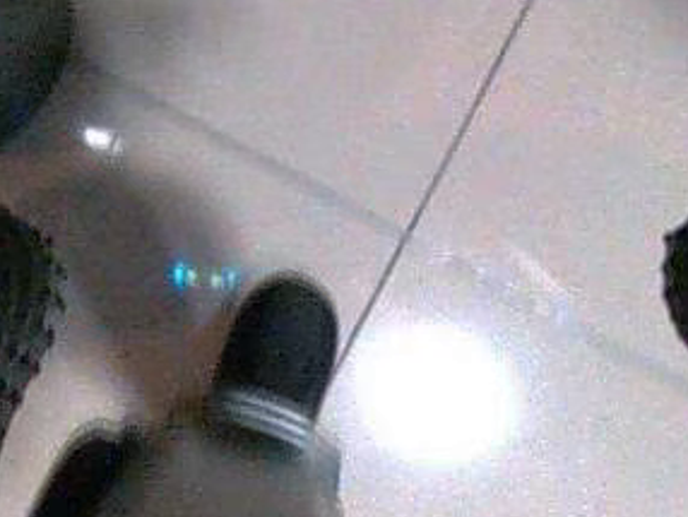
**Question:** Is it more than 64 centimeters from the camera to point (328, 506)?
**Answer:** nope

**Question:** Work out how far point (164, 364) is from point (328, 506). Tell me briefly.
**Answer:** Measured point to point, point (164, 364) and point (328, 506) are 32.8 centimeters apart.

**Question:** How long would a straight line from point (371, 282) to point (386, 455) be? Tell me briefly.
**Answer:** The real-world distance between point (371, 282) and point (386, 455) is approximately 10.7 centimeters.

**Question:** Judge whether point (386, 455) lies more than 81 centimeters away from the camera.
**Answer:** nope

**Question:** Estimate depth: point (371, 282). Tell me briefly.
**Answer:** The z-distance from the camera to point (371, 282) is 63.0 centimeters.

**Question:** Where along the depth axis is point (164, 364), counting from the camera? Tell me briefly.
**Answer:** Along the camera's viewing axis, point (164, 364) is 63.2 centimeters out.

